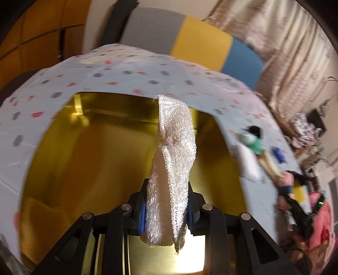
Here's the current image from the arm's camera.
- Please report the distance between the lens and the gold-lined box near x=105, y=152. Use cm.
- 18.5 centimetres
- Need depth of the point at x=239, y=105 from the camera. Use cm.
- 52.4 centimetres
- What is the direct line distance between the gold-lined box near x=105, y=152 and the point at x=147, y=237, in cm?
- 14.6 centimetres
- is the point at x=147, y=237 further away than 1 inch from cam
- yes
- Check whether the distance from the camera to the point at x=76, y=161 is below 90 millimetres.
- no
